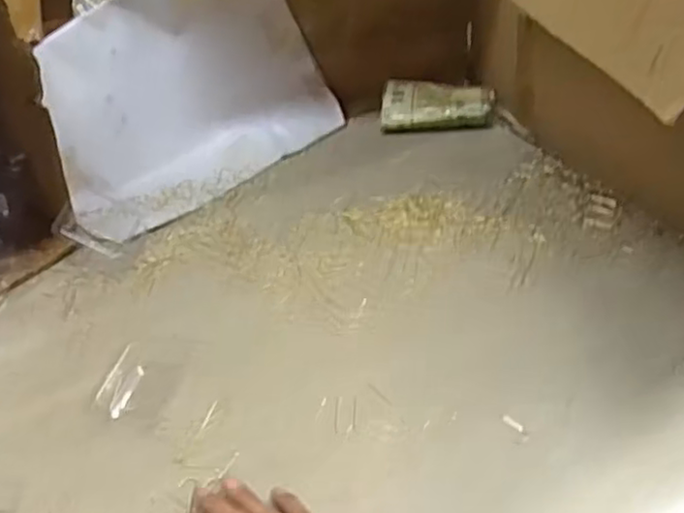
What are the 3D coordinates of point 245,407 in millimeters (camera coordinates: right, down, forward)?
(-81, 127, 571)

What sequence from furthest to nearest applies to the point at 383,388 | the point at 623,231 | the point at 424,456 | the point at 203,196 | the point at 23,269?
the point at 203,196 > the point at 23,269 > the point at 623,231 > the point at 383,388 > the point at 424,456

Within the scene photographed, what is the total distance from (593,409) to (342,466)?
0.202 meters

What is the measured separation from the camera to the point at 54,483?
1.771 feet

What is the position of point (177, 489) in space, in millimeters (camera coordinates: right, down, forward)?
(-124, 177, 518)

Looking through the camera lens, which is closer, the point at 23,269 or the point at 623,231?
the point at 623,231

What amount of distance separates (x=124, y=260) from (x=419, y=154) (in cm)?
39.0

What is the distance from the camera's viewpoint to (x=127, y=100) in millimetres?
930

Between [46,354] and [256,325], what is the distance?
0.687 ft

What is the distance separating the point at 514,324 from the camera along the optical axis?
2.012ft

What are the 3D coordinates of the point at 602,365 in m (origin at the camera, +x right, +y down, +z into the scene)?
(0.214, 0.089, 0.561)

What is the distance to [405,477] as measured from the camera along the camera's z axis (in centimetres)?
50.8

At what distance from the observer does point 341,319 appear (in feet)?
2.139

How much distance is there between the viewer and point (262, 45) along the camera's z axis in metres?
0.959

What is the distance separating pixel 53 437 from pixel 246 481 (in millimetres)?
178

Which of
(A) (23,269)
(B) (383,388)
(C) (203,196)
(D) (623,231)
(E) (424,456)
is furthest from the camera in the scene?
(C) (203,196)

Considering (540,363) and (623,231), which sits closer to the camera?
(540,363)

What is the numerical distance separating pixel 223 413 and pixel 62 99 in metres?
0.546

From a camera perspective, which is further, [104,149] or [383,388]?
[104,149]

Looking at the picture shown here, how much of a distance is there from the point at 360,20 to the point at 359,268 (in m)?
0.417

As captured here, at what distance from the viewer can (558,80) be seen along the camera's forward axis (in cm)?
74.5

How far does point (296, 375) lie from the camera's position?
591 mm

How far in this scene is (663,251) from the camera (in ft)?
2.211
